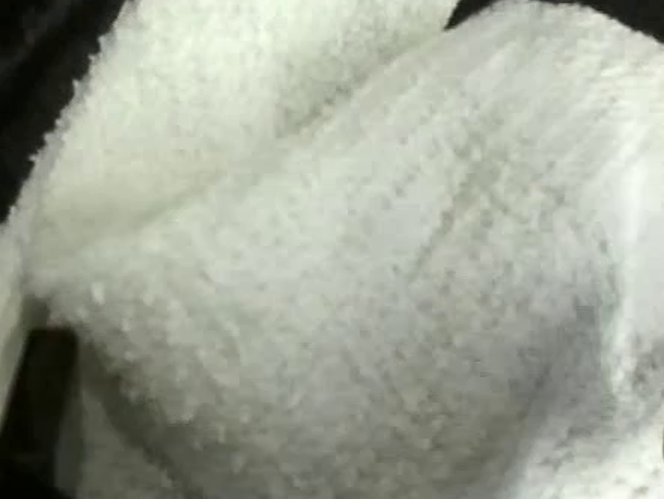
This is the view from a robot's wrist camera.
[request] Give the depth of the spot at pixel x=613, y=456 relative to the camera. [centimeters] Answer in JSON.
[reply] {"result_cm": 17.0}
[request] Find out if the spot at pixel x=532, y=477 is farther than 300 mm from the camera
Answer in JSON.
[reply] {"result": false}
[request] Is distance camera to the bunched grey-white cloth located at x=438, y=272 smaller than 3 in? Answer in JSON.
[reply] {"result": false}
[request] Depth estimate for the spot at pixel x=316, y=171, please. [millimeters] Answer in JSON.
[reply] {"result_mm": 160}
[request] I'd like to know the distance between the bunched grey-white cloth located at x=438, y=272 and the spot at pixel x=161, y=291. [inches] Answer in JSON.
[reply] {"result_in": 1.6}
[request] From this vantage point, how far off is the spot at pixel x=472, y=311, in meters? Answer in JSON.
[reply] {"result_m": 0.161}
